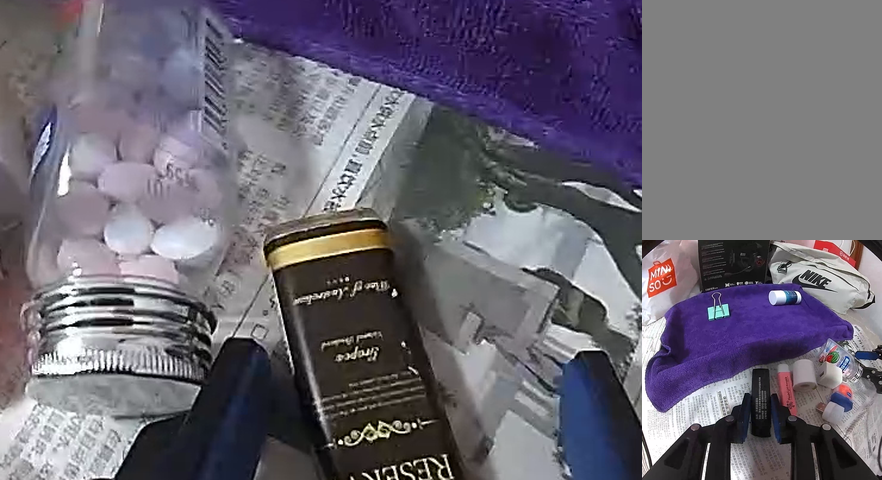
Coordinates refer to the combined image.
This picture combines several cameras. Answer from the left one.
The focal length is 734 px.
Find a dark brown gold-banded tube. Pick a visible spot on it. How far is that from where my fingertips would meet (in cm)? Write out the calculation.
Where the fingertips would meet: at (422, 381), depth ≈ 12.9 cm
Dark brown gold-banded tube: at (390, 439), depth ≈ 11.0 cm
Ahead = object depth - fingertip depth = 11.0 - 12.9 = -1.9 cm
Right of the fingertips ≈ -0.5 cm
Down from the fingertips ≈ 0.4 cm
Straight-line distance = √(ahead² + right² + down²) = √((-1.9)² + (-0.5)² + 0.4²) = 2.0 cm
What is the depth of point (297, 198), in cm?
14.2
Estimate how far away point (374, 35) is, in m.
0.142
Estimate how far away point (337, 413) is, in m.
0.112
